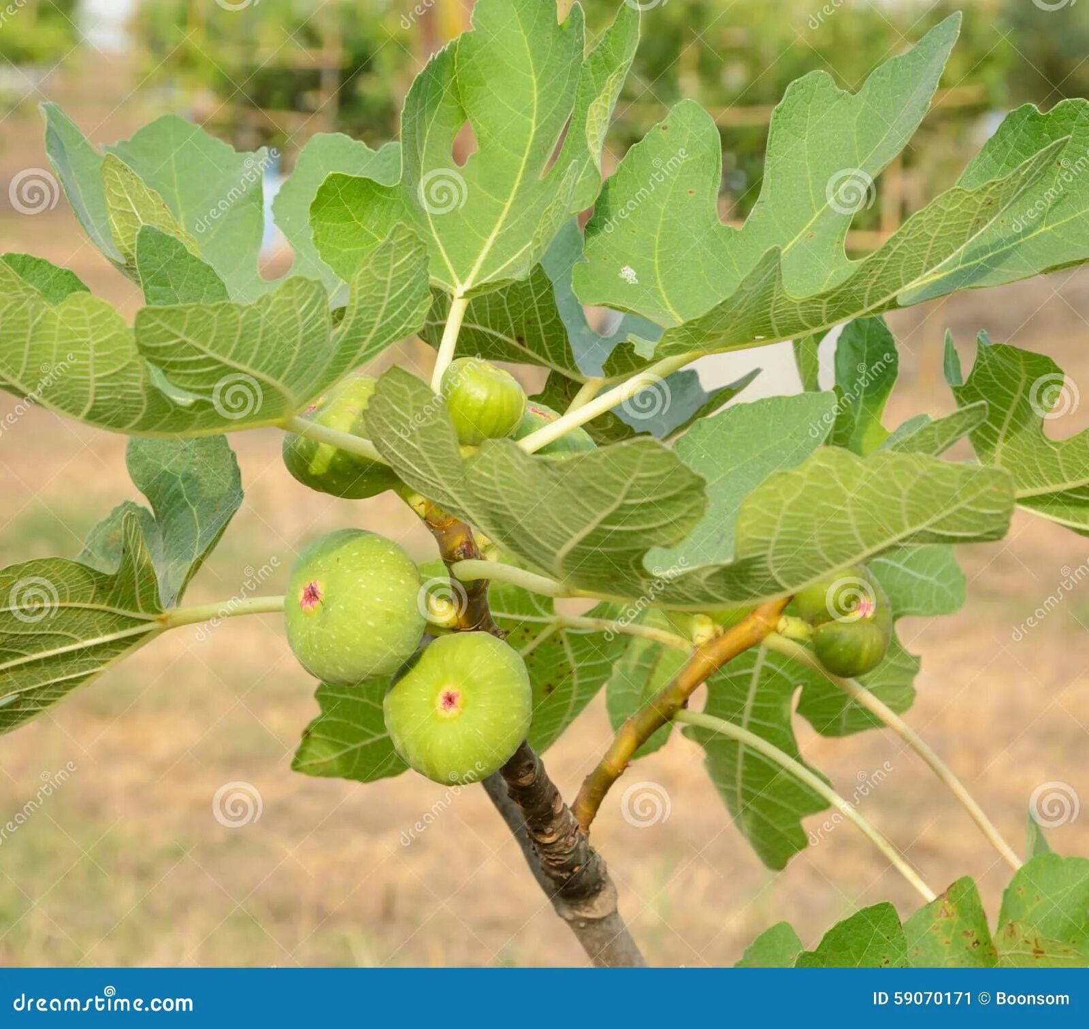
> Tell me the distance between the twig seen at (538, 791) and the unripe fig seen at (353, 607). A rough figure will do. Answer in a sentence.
The 3D distance between the twig seen at (538, 791) and the unripe fig seen at (353, 607) comes to 10 cm.
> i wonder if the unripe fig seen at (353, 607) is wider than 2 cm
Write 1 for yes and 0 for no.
1
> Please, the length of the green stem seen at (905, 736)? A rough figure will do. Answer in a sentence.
The estimate for the length of the green stem seen at (905, 736) is 10 cm.
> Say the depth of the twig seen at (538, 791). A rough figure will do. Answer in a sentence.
The picture puts the twig seen at (538, 791) at a depth of 55 cm.
